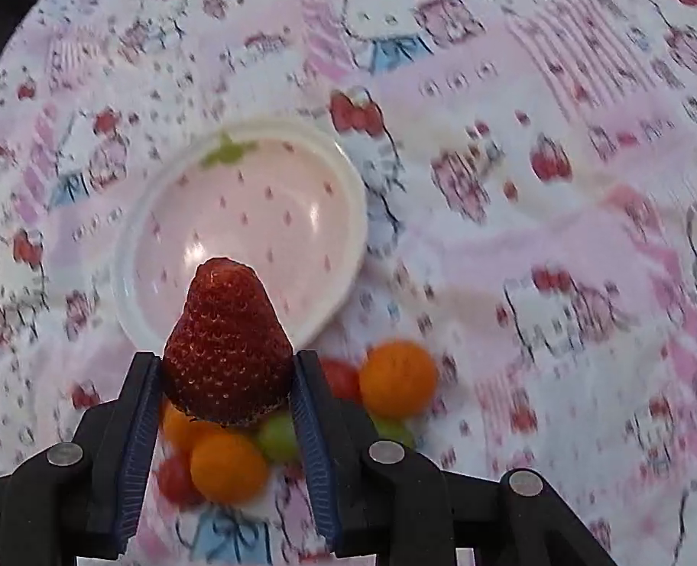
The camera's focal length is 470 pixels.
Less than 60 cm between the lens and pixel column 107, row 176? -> yes
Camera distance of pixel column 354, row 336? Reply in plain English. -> The distance between the lens and pixel column 354, row 336 is 28.8 cm.
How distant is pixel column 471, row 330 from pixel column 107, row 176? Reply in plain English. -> The 3D distance between pixel column 107, row 176 and pixel column 471, row 330 comes to 33.0 cm.
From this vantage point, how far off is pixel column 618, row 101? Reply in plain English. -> Pixel column 618, row 101 is at a depth of 26.1 cm.
